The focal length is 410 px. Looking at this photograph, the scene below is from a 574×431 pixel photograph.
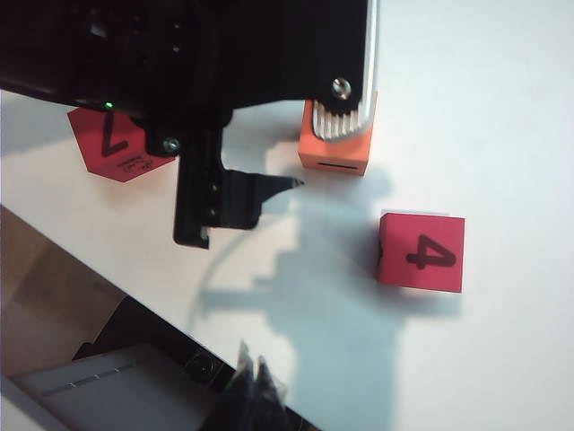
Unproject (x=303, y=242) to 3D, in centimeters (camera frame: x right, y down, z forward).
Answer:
(0.9, 2.3, 33.1)

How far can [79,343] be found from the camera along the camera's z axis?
44.38 inches

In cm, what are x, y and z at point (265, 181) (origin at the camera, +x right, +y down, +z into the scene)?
(-1.5, -1.8, 22.4)

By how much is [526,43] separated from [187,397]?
0.818m

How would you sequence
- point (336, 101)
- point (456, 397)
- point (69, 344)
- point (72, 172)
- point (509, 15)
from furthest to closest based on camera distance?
point (69, 344), point (72, 172), point (509, 15), point (456, 397), point (336, 101)

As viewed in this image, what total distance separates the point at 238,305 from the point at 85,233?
0.147m

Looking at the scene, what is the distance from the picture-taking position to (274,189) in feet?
0.778

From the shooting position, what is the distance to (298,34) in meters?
0.149

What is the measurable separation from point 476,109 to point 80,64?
0.945ft

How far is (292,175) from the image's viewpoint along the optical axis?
1.108ft

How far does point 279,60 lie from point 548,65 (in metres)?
0.276

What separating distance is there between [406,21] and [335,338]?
0.264 metres

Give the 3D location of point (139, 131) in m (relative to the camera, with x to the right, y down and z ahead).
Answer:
(-0.113, -0.061, 0.303)

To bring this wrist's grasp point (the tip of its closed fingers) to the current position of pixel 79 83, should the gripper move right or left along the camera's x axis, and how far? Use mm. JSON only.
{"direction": "left", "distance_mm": 70}

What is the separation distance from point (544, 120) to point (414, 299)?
172 mm

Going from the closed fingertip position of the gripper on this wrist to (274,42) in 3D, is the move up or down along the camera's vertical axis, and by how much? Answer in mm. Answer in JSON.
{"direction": "up", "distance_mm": 101}

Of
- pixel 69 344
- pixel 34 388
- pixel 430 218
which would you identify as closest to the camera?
pixel 430 218

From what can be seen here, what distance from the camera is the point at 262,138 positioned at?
0.344 metres

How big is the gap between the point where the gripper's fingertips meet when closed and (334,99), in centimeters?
9.6

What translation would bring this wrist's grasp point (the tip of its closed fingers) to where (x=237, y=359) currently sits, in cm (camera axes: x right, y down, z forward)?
(-3.5, 7.9, 23.2)

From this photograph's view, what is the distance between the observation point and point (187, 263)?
340 millimetres

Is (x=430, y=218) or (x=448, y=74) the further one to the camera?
(x=448, y=74)

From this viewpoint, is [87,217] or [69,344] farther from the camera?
[69,344]

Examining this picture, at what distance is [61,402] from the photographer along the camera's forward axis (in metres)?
0.562

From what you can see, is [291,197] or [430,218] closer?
[430,218]

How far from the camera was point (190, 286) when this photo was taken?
33.8cm

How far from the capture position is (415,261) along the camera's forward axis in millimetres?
272
